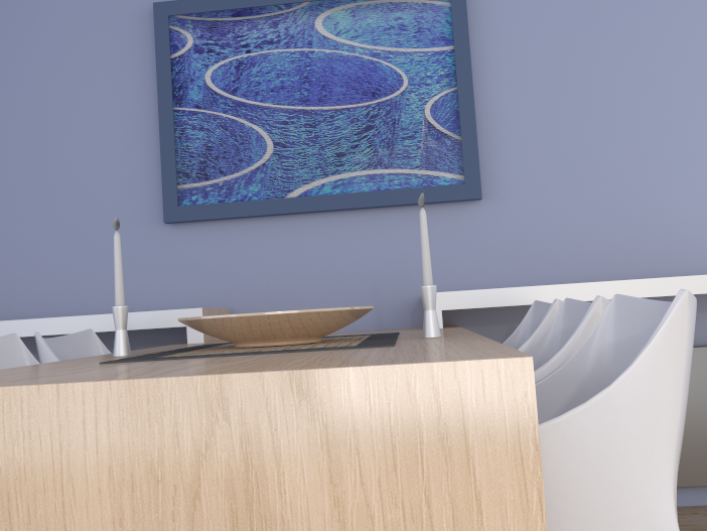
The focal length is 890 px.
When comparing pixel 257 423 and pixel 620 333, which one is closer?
pixel 257 423

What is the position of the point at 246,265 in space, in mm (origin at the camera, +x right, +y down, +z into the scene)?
(-429, 0, 3558)

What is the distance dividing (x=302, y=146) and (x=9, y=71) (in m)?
1.30

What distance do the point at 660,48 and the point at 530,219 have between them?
827 mm

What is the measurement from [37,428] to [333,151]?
241 centimetres

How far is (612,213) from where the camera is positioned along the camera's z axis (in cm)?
347

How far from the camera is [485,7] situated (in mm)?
3541

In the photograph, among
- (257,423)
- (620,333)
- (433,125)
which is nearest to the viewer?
(257,423)

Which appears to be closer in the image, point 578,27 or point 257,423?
point 257,423

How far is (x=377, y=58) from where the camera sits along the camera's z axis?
349 cm

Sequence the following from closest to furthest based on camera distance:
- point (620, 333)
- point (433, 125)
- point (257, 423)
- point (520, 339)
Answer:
point (257, 423) → point (620, 333) → point (520, 339) → point (433, 125)

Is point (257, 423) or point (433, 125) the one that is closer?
point (257, 423)

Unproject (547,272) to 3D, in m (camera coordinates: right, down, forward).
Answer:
(0.74, 0.03, 3.47)

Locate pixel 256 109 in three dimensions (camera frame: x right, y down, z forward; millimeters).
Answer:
(-386, -620, 3517)

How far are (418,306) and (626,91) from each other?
1159 mm

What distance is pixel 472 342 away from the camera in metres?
1.73

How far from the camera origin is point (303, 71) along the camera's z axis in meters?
3.51

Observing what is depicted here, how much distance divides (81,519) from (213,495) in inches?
7.2

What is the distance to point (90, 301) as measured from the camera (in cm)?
360

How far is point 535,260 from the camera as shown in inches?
137

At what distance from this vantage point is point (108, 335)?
3.58 meters

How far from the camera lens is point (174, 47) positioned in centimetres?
355

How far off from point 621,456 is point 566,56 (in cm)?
250
